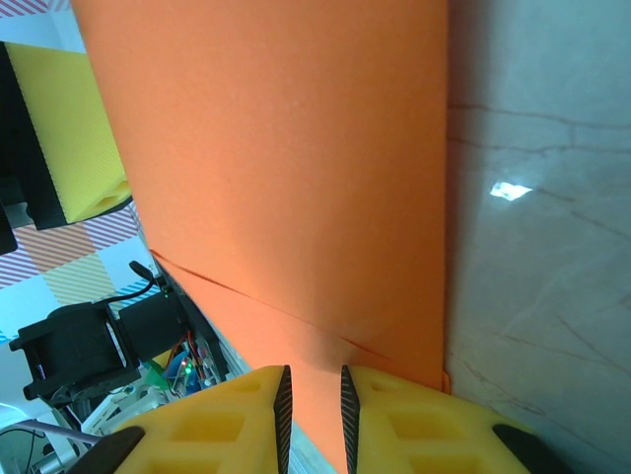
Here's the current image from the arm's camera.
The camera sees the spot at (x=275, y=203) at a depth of 0.086 m.
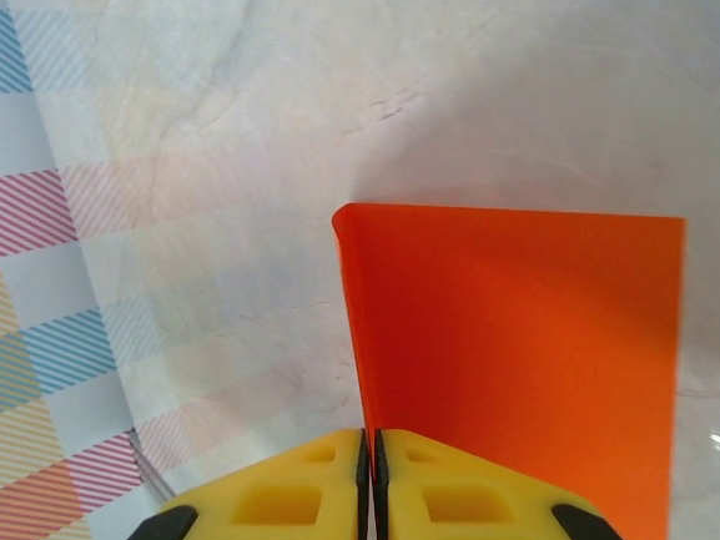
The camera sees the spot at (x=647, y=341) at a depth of 0.102 m.
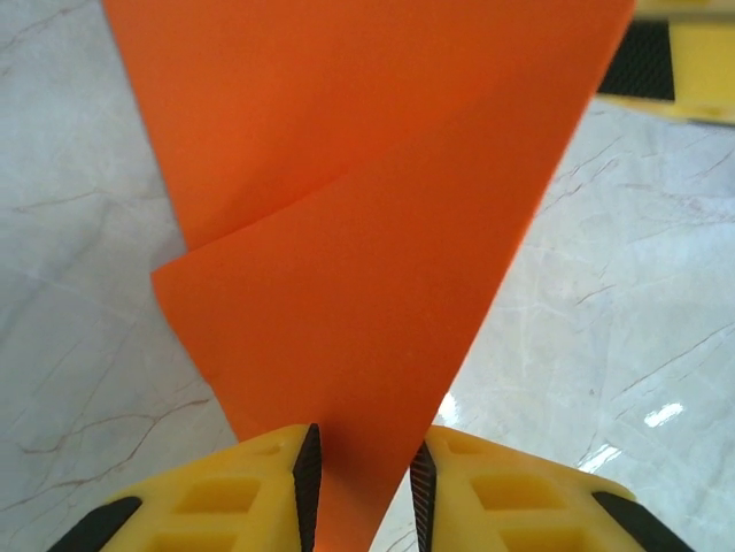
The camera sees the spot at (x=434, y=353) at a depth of 0.075 m.
